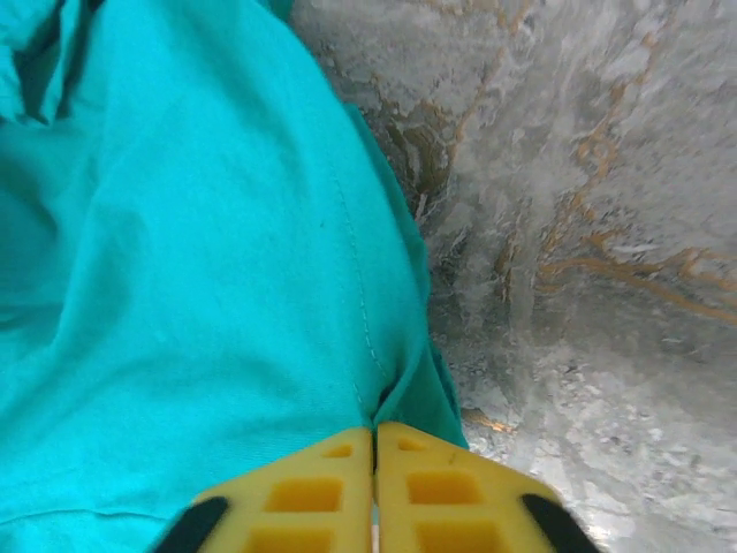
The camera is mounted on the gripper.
Find the distance between the hem at (x=371, y=387) and the camera. Use millimetres. 123mm.
The teal cloth at (x=207, y=288) is how far from the camera (millimetres)? 168mm.
is pixel (x=480, y=70) further away than 200mm from cam No.
